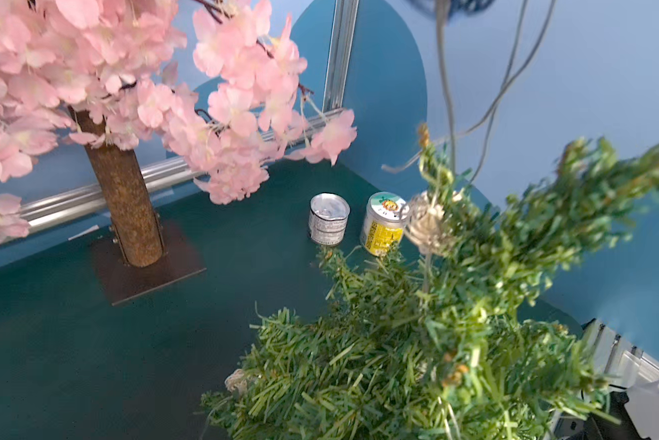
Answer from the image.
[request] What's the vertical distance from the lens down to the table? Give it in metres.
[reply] about 0.446 metres
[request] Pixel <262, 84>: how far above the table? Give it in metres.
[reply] about 0.323 metres
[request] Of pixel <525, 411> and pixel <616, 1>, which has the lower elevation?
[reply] pixel <525, 411>
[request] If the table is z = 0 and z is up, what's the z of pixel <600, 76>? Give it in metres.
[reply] about 0.328 metres
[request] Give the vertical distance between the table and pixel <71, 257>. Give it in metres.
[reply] about 0.000 metres
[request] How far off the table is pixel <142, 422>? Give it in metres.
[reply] about 0.000 metres
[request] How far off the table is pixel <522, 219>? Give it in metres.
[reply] about 0.385 metres
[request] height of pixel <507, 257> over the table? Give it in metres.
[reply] about 0.374 metres
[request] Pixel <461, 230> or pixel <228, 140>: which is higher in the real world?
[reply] pixel <461, 230>
